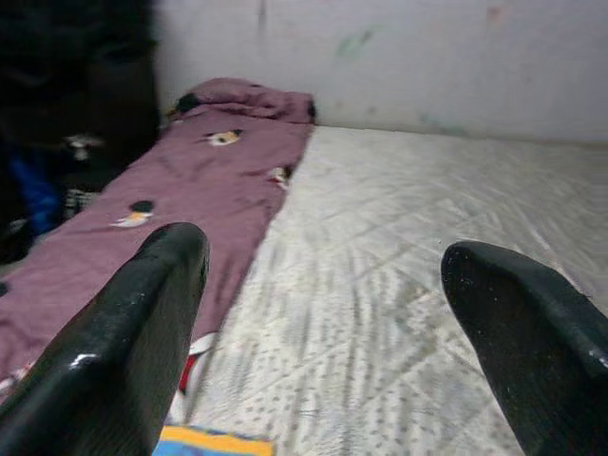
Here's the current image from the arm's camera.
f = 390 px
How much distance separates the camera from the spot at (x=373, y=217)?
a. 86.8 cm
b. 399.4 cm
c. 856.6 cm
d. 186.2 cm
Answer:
a. 86.8 cm
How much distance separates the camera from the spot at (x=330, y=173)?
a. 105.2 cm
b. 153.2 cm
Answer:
a. 105.2 cm
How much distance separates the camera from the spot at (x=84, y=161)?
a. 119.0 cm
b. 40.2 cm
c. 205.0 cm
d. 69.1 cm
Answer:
a. 119.0 cm
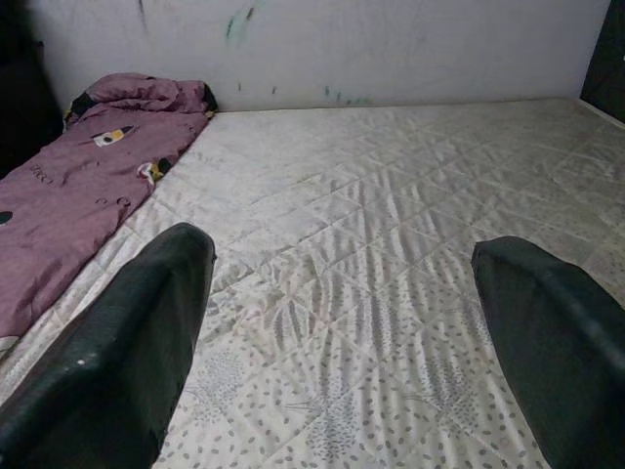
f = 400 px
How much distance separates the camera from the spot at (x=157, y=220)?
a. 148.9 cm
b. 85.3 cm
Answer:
b. 85.3 cm
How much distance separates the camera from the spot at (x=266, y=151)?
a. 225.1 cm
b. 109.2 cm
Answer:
b. 109.2 cm
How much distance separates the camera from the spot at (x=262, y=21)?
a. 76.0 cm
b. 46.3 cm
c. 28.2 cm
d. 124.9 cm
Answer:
d. 124.9 cm
